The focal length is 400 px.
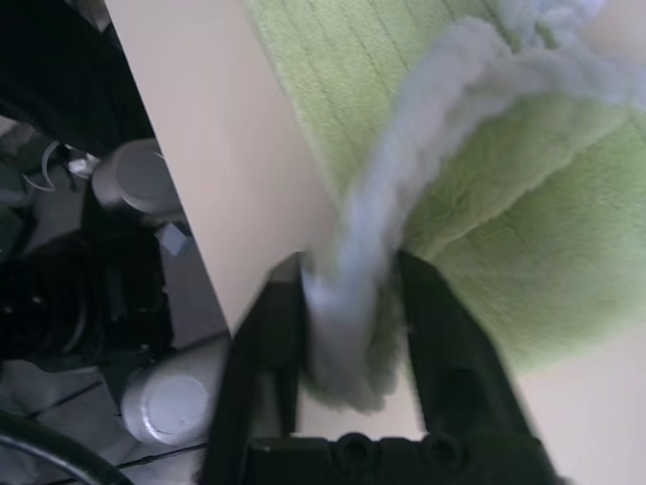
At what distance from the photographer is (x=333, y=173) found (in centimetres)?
19.7

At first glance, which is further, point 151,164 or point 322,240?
point 151,164

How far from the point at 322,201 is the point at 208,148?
0.252ft

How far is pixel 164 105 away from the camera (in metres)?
0.235

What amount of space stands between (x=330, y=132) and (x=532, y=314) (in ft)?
0.401

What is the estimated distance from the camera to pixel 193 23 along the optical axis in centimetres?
22.9

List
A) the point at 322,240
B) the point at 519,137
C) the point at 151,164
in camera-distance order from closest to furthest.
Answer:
the point at 519,137
the point at 322,240
the point at 151,164

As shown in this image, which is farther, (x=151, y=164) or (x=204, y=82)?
(x=151, y=164)

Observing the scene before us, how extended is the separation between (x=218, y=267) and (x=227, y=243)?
0.015 meters

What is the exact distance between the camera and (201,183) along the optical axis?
0.746 ft

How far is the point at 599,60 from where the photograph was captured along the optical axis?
0.150m

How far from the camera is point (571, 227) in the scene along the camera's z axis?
158 mm

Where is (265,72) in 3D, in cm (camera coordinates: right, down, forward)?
(-2.7, -9.0, 20.9)

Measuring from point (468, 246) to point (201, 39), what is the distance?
186 mm

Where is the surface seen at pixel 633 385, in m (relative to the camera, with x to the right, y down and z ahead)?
(0.123, 0.055, 0.151)

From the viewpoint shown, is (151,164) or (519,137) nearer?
(519,137)

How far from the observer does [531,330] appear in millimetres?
164

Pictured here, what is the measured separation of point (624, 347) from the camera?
0.153 metres

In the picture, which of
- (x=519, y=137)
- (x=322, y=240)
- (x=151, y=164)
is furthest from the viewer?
(x=151, y=164)

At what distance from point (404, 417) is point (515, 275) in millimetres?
81

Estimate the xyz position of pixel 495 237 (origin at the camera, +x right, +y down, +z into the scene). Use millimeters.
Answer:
(75, -2, 167)

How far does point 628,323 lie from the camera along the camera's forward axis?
154mm

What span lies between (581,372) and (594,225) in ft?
0.194
